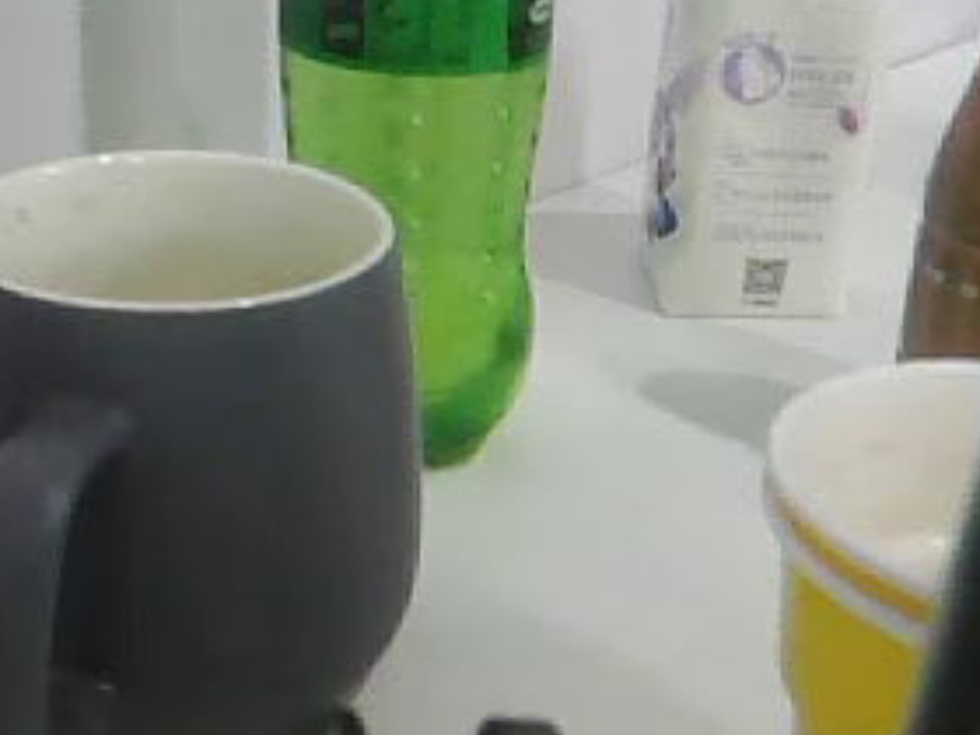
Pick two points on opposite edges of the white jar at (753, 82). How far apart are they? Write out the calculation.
Physical size ≈ 5.6 cm
Opposite edges: (663, 70), (874, 100)
Size in the image = √((874 - 663)² + (100 - 70)²) = 213 px
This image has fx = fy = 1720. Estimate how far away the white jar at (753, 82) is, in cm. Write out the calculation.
Distance from the camera = focal length × physical size / size in the image = 1720 × 5.6 / 213 = 45.2 cm
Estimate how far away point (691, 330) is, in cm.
47.1
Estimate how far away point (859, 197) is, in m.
0.468
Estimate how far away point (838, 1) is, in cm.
44.3
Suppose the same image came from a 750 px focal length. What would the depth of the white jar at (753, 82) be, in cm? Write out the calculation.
Distance from the camera = focal length × physical size / size in the image = 750 × 5.6 / 213 = 19.7 cm
